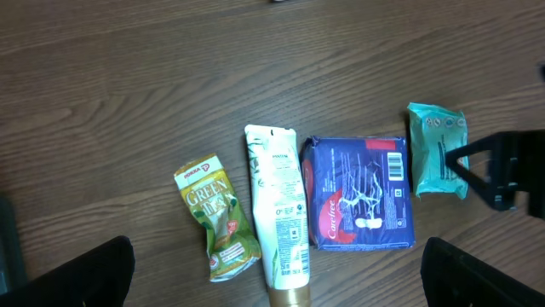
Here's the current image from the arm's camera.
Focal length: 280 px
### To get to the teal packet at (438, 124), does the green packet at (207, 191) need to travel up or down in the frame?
Up

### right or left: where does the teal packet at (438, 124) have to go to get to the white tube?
Left

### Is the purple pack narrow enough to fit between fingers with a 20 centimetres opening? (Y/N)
Y

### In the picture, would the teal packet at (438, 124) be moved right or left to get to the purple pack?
Left

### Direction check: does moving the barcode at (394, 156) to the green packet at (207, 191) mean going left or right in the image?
Left

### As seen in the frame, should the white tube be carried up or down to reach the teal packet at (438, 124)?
Up

